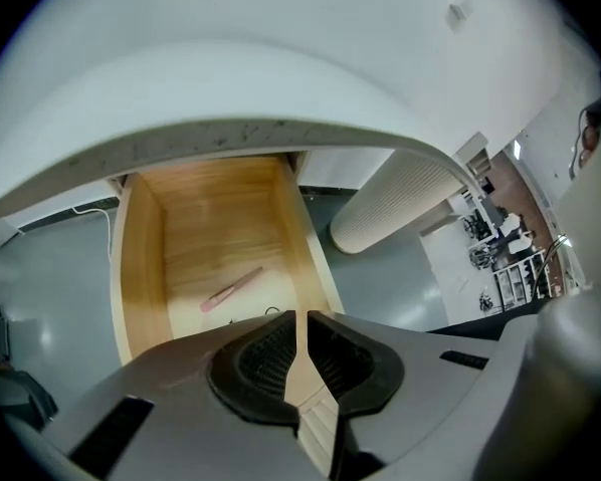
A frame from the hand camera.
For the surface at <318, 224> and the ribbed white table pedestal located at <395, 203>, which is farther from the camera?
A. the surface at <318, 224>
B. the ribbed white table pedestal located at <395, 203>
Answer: A. the surface at <318, 224>
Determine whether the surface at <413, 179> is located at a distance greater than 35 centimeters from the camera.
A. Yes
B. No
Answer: A. Yes
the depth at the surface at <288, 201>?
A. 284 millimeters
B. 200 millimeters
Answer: B. 200 millimeters
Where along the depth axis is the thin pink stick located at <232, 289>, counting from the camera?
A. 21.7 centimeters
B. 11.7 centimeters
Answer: A. 21.7 centimeters
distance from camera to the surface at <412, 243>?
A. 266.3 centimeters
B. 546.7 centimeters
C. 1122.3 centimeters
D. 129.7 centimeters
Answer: D. 129.7 centimeters
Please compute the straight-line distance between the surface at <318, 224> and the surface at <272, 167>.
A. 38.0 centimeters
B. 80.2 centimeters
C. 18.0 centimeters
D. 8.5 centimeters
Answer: B. 80.2 centimeters
